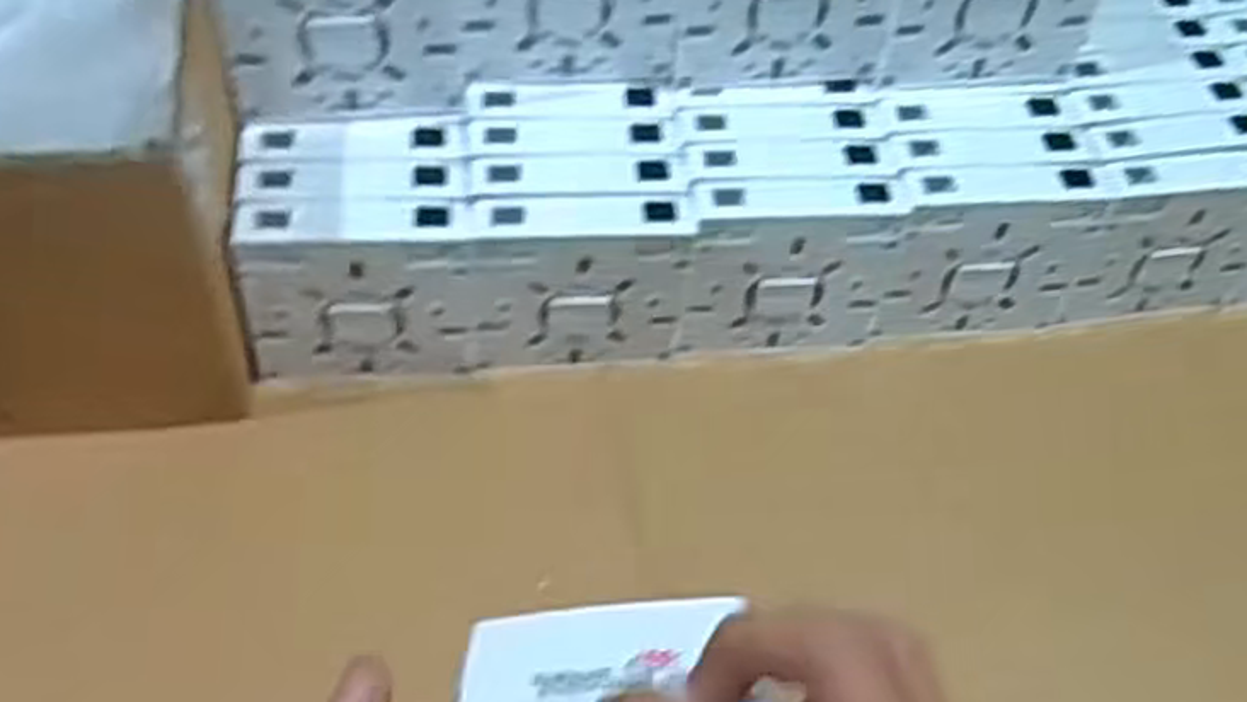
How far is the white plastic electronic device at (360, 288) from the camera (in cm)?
49.8
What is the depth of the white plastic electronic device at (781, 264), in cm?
52.6
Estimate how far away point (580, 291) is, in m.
0.500
